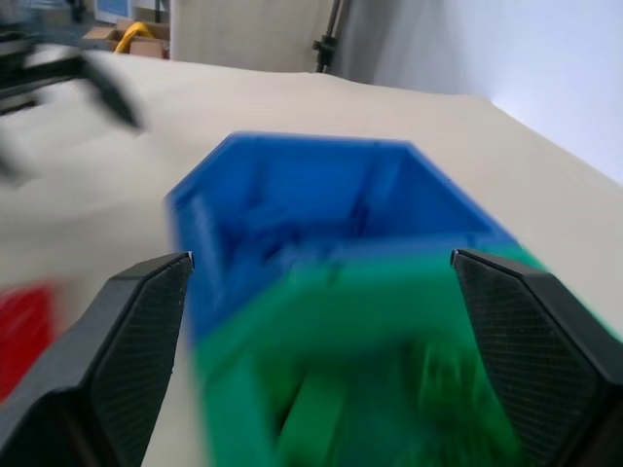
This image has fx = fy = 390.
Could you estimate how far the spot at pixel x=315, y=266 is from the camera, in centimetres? 15.6 centimetres
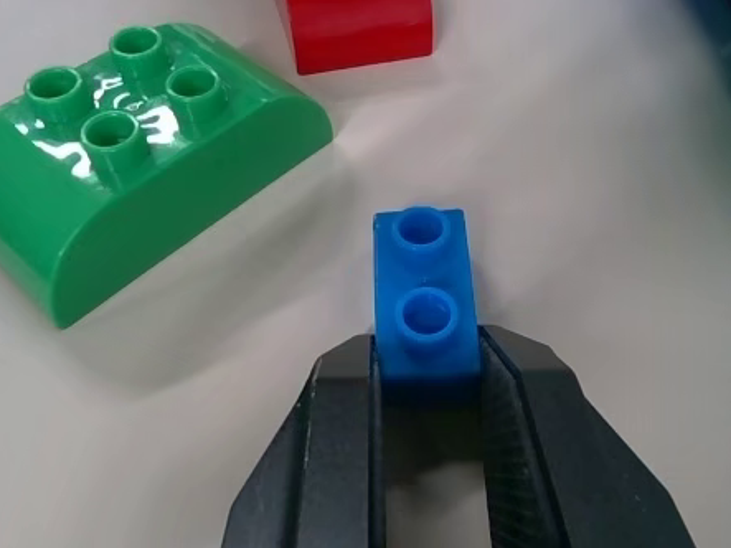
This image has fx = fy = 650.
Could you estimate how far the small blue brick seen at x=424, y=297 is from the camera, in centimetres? 9.2 centimetres
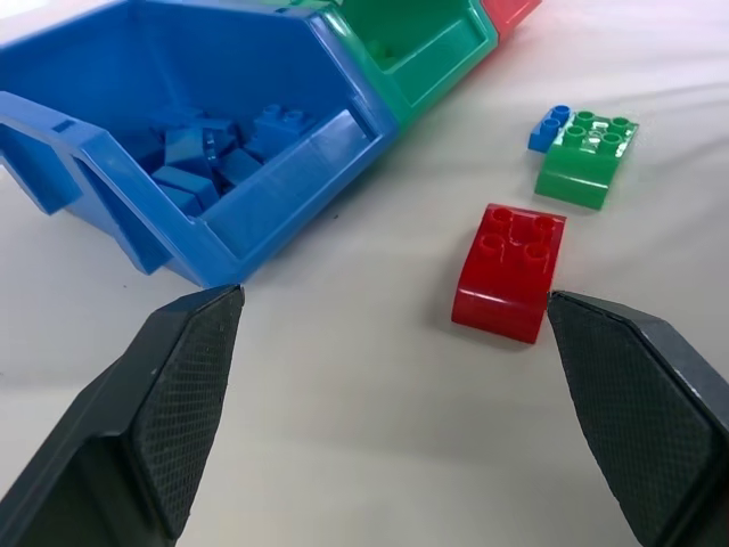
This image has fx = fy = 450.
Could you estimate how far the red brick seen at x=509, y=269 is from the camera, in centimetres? 16.6 centimetres
